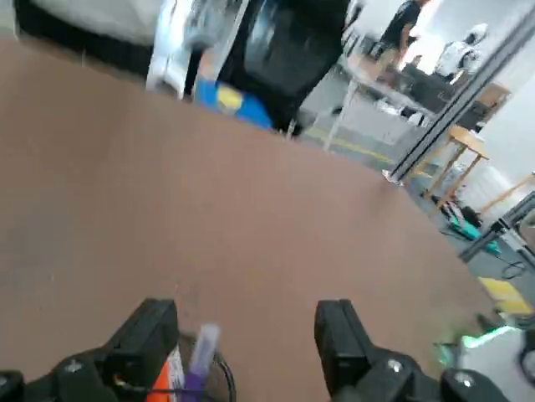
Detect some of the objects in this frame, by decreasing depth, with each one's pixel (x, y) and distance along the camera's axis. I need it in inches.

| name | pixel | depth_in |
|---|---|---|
| white robot | [456, 58] | 145.4 |
| wooden stool | [462, 138] | 98.8 |
| white desk | [359, 77] | 92.1 |
| black office chair | [281, 50] | 58.6 |
| purple marker | [205, 348] | 9.8 |

